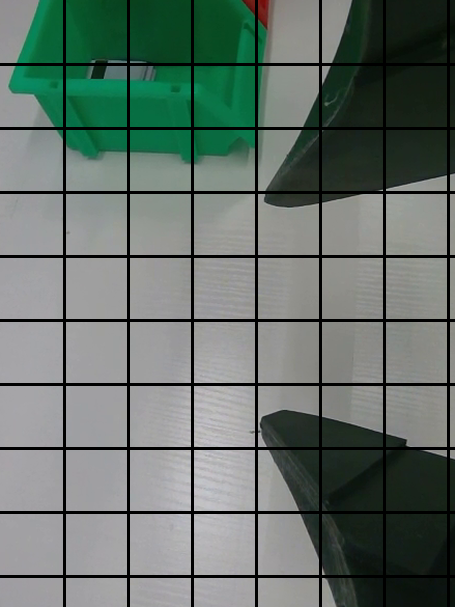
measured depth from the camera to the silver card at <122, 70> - 36.6 cm.
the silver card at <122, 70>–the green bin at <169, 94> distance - 13.3 cm.
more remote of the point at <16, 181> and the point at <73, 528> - The point at <16, 181>.
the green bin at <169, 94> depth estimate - 27.1 cm.
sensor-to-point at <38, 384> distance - 29.7 cm.
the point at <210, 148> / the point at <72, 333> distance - 18.3 cm.
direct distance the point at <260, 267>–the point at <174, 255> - 6.8 cm.
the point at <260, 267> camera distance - 31.1 cm.
